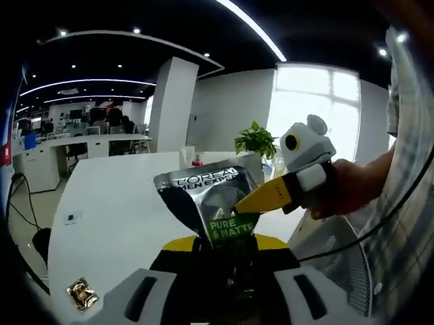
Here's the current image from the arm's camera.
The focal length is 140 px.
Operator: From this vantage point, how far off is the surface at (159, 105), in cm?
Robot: approx. 250.2 centimeters
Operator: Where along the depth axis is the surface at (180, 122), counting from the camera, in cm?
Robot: approx. 283.0 centimeters
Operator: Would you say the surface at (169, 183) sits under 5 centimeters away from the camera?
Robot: nope
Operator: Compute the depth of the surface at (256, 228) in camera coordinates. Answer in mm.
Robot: approx. 390 millimeters
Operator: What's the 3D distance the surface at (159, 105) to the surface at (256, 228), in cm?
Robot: approx. 295.5 centimeters
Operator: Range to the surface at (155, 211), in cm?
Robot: approx. 38.7 centimeters
